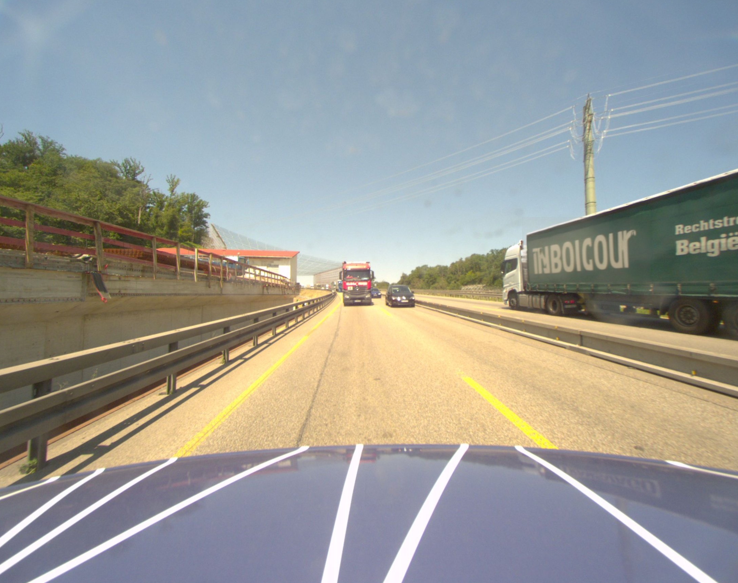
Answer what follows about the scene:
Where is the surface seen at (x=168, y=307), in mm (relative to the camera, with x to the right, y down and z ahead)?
(-9622, 762, 14518)

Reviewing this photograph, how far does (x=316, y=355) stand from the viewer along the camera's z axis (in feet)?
25.9

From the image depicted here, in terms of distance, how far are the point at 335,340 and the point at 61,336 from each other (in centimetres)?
855

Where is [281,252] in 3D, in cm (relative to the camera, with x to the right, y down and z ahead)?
(-1552, -678, 5414)

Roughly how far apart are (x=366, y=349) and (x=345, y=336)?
7.70 ft

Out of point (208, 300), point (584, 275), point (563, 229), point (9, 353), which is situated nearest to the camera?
point (9, 353)

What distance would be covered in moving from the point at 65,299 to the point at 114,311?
2.94 metres

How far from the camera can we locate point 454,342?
9.09m

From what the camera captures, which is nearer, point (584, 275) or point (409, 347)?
point (409, 347)

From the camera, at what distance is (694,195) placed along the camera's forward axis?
27.5 feet

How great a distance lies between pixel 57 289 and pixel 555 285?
17.9 m

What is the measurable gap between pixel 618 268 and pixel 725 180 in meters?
3.67

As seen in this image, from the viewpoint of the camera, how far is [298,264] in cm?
5902

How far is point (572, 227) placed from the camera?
13010 millimetres

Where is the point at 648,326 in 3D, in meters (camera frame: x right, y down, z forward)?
(10.03, 1.24, 11.46)

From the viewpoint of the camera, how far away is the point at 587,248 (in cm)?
1221

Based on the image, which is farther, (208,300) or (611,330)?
(208,300)

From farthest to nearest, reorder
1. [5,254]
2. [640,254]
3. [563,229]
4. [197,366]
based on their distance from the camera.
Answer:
[563,229], [640,254], [5,254], [197,366]

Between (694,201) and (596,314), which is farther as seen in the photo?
(596,314)

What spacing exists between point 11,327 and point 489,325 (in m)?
14.2

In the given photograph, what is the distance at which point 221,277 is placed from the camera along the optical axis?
18426 millimetres

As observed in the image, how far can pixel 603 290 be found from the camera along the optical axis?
37.9ft

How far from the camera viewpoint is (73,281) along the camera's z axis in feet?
28.1
